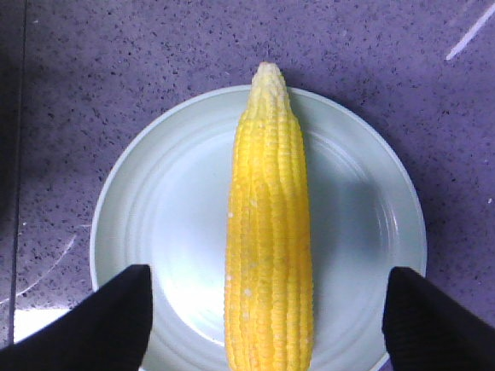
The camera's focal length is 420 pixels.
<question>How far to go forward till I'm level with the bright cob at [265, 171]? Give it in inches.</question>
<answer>4.4in</answer>
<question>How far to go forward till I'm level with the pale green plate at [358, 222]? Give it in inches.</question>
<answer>5.5in</answer>
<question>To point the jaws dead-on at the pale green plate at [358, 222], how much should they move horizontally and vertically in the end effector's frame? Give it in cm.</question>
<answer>Right by 5.5cm, down by 4.4cm</answer>
